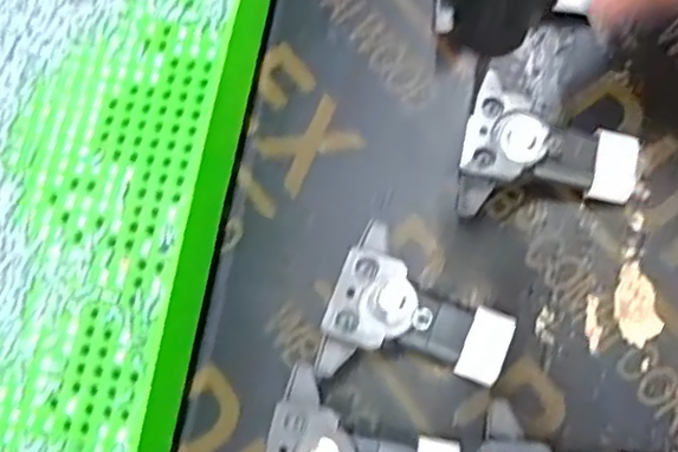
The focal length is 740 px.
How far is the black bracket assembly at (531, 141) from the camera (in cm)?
28.1
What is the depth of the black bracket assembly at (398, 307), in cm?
27.3
